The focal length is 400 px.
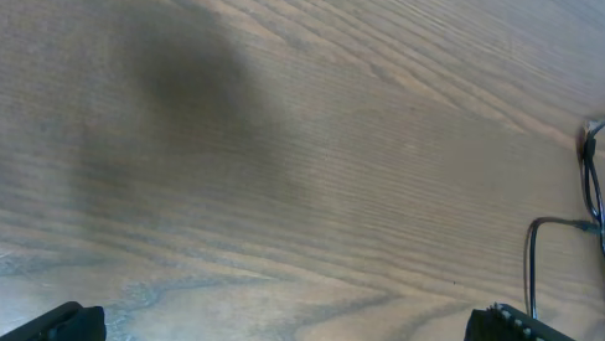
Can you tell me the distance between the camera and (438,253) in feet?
1.14

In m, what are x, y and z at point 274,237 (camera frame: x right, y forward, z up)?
(-0.020, 0.284, -0.048)

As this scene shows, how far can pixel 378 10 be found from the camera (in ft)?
1.23

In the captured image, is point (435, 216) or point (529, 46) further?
point (529, 46)

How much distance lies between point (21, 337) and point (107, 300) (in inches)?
7.06

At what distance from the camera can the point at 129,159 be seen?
0.25m

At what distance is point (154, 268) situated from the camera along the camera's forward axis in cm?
24.5

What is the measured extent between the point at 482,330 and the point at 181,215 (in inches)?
8.06

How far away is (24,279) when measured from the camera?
0.701ft

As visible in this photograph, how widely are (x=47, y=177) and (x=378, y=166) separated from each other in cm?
23.9

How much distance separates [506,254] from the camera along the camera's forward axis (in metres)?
0.38

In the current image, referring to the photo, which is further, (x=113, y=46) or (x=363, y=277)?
(x=363, y=277)

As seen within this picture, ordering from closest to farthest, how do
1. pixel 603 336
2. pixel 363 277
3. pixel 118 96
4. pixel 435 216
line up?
pixel 118 96, pixel 363 277, pixel 435 216, pixel 603 336

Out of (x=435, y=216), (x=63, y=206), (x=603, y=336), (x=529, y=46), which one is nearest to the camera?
(x=63, y=206)

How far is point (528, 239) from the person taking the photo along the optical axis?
0.40 meters

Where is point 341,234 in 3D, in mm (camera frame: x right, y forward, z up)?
(30, 309, -50)

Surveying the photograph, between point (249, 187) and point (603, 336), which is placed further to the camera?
point (603, 336)

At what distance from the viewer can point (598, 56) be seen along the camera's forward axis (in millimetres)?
530

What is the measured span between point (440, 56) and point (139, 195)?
307mm

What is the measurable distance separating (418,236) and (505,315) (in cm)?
26.1

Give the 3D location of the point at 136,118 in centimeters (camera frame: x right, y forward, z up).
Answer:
(-10.8, 25.9, 3.4)

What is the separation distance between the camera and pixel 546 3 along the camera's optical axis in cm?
50.2

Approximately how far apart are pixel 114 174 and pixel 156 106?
0.05m
